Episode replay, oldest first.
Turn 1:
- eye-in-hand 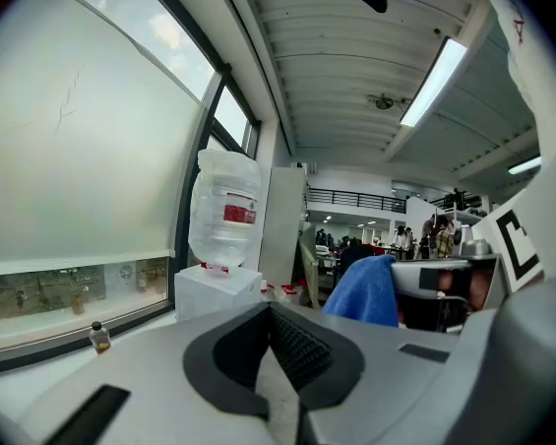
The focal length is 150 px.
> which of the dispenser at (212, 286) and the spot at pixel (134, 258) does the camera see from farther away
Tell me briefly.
That's the spot at pixel (134, 258).
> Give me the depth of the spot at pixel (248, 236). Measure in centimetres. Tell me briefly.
The spot at pixel (248, 236) sits about 56.5 cm away.
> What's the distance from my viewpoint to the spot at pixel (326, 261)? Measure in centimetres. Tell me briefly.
Around 318.6 cm.
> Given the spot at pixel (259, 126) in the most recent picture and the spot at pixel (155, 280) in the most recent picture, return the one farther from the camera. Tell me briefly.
The spot at pixel (259, 126) in the most recent picture lies farther out.
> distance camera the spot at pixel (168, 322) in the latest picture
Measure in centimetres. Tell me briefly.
The spot at pixel (168, 322) in the latest picture sits about 69.1 cm away.
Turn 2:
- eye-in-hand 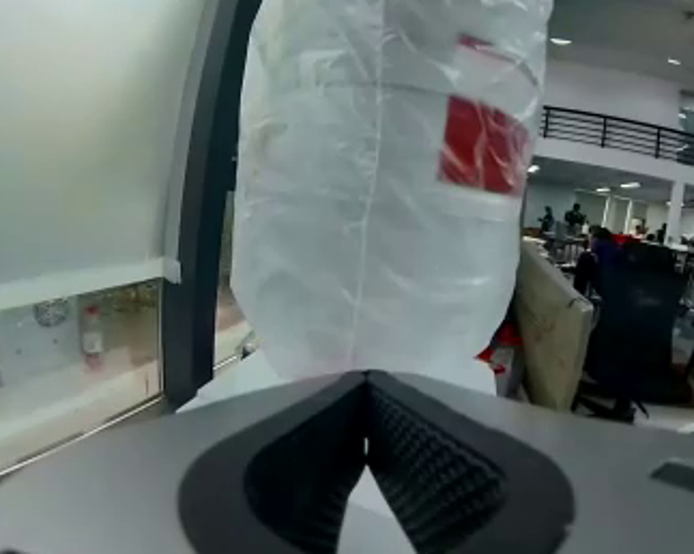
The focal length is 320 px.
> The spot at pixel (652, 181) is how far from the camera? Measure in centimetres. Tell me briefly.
The camera is 478.4 cm from the spot at pixel (652, 181).
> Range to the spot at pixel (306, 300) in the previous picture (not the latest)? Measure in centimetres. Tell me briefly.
Somewhere near 157.0 cm.
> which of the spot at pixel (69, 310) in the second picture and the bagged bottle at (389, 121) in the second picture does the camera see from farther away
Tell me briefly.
The farther one is the spot at pixel (69, 310) in the second picture.
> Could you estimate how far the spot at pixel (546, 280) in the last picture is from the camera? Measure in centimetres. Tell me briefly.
Around 96.3 cm.
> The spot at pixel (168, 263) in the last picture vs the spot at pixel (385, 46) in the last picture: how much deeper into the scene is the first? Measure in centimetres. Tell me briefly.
Approximately 57.1 cm.
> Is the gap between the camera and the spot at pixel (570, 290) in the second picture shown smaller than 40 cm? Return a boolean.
false
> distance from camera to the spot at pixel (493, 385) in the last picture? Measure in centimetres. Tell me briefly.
The camera is 38.9 cm from the spot at pixel (493, 385) in the last picture.
